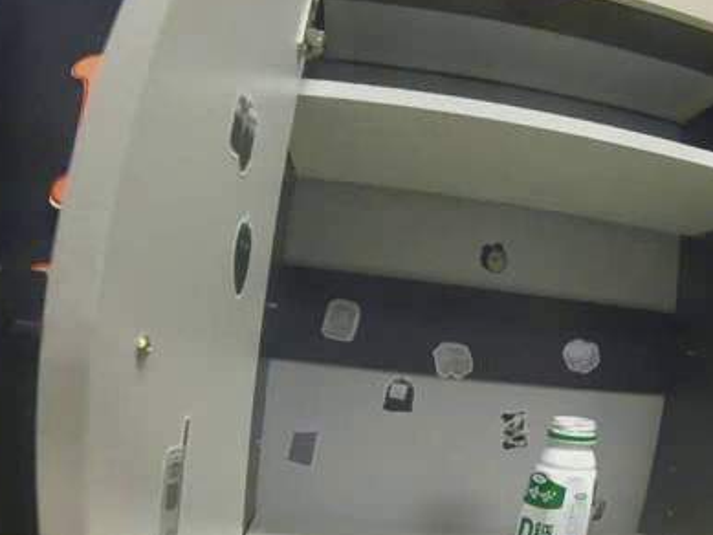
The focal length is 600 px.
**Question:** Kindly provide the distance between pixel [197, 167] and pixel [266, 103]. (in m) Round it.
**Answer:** Around 0.12 m, point to point.

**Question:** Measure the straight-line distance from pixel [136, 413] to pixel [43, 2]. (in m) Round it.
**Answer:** Roughly 1.16 m.

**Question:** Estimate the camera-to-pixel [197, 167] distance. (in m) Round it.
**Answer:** It's about 0.20 m away.

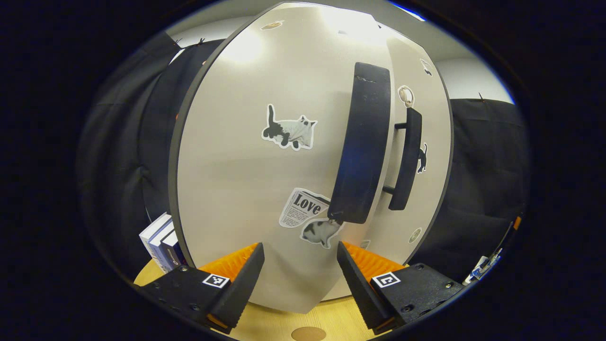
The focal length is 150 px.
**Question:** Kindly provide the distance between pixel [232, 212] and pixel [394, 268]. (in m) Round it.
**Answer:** Around 0.16 m, point to point.

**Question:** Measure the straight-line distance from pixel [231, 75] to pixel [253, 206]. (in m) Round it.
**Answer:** Roughly 0.15 m.

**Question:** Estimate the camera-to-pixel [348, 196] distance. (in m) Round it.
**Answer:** It's about 0.11 m away.

